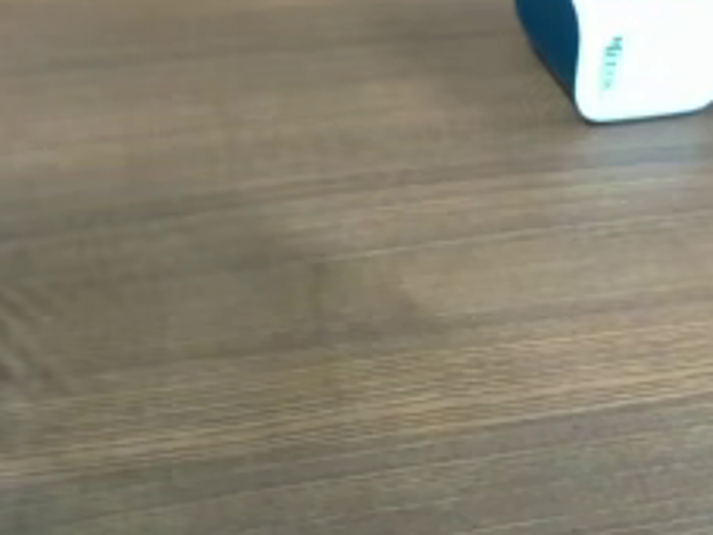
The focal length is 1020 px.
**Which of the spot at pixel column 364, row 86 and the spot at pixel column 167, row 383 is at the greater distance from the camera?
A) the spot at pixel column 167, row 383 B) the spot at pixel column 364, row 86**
B

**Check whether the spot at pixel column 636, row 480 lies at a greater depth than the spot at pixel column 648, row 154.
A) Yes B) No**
B

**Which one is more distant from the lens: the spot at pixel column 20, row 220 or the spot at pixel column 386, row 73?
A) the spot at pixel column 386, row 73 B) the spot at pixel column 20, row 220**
A

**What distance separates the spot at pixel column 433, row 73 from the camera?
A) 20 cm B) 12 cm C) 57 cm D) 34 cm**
C

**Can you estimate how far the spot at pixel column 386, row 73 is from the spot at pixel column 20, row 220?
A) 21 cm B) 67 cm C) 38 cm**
A

